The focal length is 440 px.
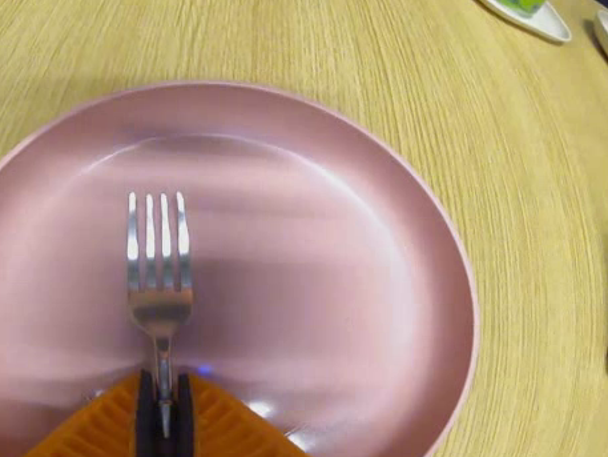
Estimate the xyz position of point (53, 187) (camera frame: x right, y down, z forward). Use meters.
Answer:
(-0.099, -0.019, 0.153)

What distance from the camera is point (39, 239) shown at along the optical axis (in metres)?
0.15

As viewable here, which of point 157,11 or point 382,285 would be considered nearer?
point 382,285

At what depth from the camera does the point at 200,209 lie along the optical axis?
17.5cm

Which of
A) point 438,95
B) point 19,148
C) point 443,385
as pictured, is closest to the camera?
point 19,148

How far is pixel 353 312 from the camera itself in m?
0.18

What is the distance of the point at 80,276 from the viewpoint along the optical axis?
0.15 m

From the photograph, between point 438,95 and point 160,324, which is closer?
point 160,324

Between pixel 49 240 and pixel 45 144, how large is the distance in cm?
4.4

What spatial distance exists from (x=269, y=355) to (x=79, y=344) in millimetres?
72

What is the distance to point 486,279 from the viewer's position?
0.22 metres

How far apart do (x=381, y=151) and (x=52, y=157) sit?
0.14 metres

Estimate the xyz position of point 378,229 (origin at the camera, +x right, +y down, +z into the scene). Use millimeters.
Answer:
(34, 1, 195)

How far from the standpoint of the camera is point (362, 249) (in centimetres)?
19.1

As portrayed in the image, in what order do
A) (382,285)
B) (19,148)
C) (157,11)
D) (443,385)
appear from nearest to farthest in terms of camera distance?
(19,148), (443,385), (382,285), (157,11)

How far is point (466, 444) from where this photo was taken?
18.0 centimetres

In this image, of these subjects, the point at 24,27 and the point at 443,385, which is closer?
the point at 443,385

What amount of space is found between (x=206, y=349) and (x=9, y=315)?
0.08 m

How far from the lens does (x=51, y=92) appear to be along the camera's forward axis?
0.18 m

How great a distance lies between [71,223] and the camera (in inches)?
6.06

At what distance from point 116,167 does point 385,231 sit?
122mm

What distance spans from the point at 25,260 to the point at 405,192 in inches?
6.38

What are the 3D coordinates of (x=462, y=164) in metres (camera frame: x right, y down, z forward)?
(0.095, -0.040, 0.242)
